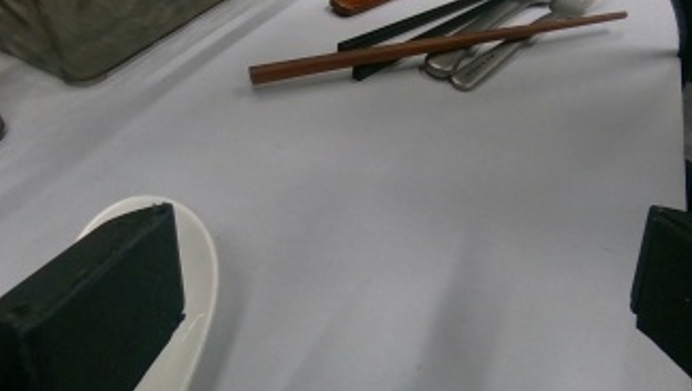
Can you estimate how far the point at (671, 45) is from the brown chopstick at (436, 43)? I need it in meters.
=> Looks like 0.176 m.
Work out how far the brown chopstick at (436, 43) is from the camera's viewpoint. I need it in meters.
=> Depth: 0.247 m.
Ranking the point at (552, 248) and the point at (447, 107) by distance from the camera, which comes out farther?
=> The point at (447, 107) is further away.
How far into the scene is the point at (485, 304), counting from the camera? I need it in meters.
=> 0.161 m or so.
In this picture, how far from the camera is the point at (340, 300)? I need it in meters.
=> That's 0.157 m.
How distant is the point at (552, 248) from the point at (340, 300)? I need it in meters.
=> They're about 0.087 m apart.
